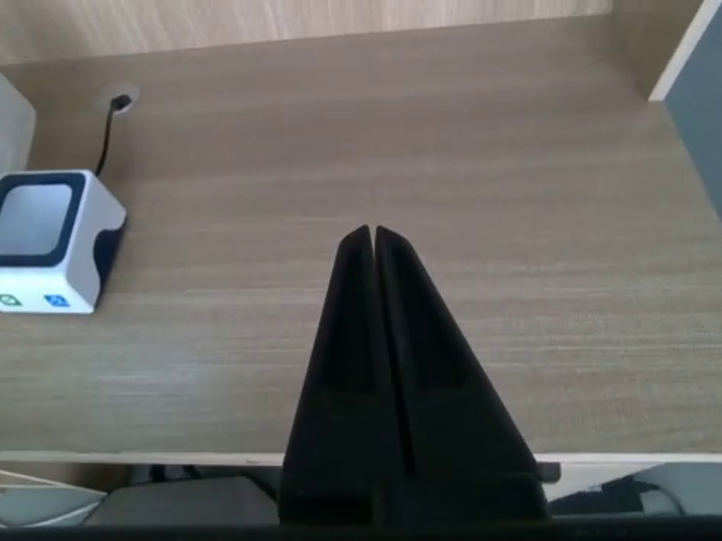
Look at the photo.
The camera sees the surface at (x=637, y=415) at a depth of 0.348 metres.
Between the surface at (x=87, y=196) and the surface at (x=603, y=166), the lens is nearest to the surface at (x=87, y=196).
Measured from the camera, the surface at (x=429, y=65) is 0.543 metres away.
The surface at (x=328, y=254) lies at roughly 0.423 metres from the camera.
Along the camera's viewing axis, the surface at (x=665, y=132) is 0.475 metres out.
